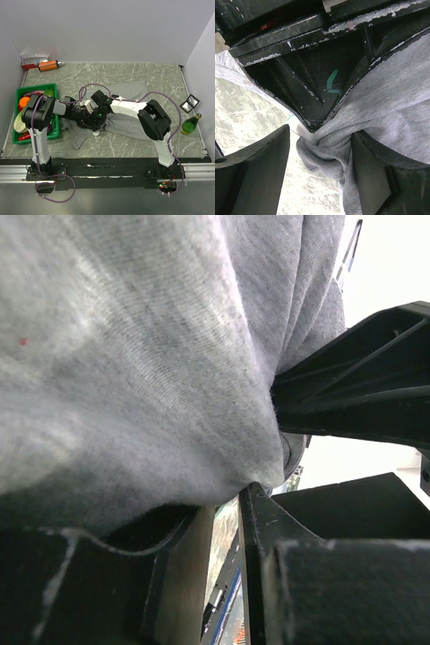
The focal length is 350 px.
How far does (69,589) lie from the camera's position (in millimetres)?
35

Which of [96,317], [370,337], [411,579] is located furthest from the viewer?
[370,337]

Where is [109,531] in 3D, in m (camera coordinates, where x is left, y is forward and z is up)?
(0.025, 0.084, -0.024)

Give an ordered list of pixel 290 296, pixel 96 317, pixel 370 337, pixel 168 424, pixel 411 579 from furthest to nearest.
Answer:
pixel 370 337
pixel 290 296
pixel 168 424
pixel 96 317
pixel 411 579

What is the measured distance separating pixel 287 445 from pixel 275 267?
6.7cm

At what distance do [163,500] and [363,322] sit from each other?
100mm

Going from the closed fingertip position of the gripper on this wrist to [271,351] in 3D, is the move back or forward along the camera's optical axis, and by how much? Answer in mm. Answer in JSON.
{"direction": "back", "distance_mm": 34}

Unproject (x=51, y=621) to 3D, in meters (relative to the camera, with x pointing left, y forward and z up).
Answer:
(0.015, 0.032, -0.017)

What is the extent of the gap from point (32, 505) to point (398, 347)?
114 mm

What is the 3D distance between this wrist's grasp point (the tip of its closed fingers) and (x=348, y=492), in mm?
62

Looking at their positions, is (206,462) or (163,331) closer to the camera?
(163,331)

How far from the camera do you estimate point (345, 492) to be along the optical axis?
16.3 centimetres

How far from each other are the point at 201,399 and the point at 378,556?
6.3cm

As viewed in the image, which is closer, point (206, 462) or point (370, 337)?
point (206, 462)

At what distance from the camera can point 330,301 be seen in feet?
0.479

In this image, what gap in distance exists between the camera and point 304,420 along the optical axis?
0.111 m

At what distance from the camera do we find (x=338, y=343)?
5.23 inches

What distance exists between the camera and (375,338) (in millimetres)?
132

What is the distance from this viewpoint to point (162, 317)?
74 mm

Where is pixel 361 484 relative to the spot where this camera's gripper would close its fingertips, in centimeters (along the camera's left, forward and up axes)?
(-6.7, 1.6, -0.8)

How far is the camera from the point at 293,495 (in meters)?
0.167

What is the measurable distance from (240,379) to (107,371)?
0.033 meters

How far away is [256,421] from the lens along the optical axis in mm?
98

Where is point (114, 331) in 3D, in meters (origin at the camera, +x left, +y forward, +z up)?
(0.020, 0.070, 0.019)

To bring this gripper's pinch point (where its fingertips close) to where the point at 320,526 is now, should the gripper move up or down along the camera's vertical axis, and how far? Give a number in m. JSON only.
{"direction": "down", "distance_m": 0.023}

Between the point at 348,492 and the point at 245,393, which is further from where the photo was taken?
the point at 348,492

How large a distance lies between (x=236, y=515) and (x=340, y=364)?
173 millimetres
